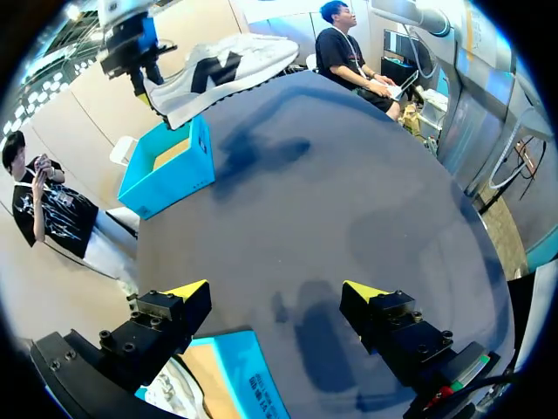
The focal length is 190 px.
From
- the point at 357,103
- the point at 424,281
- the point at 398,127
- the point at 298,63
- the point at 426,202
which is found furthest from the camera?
the point at 298,63

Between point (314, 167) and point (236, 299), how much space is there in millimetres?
367

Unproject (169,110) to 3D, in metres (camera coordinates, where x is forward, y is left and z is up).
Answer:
(0.246, 0.189, 0.181)

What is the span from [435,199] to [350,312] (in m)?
0.439

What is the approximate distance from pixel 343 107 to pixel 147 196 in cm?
73.7

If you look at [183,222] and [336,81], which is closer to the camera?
[183,222]

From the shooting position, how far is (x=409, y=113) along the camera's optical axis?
1.142 m

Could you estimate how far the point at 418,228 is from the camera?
31.9cm

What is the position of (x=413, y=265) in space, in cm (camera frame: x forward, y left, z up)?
(28.7, -27.6, -10.5)

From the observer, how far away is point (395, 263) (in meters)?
0.302

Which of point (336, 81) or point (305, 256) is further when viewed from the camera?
point (336, 81)

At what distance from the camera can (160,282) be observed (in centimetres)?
39.5

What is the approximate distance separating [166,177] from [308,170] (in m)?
0.383

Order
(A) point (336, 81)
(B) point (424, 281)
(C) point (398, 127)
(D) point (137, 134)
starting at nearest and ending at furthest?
1. (B) point (424, 281)
2. (C) point (398, 127)
3. (A) point (336, 81)
4. (D) point (137, 134)

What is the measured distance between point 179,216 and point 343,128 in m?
0.571

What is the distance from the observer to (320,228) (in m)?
0.378

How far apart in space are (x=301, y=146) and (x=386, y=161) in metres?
0.250

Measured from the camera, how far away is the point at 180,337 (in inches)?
2.47

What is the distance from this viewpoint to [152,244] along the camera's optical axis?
0.462 m

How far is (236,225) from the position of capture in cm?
42.7

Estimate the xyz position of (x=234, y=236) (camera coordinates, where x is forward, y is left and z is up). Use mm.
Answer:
(414, 99, -53)

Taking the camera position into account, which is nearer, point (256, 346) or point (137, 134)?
point (256, 346)

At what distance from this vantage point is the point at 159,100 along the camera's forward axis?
226 millimetres
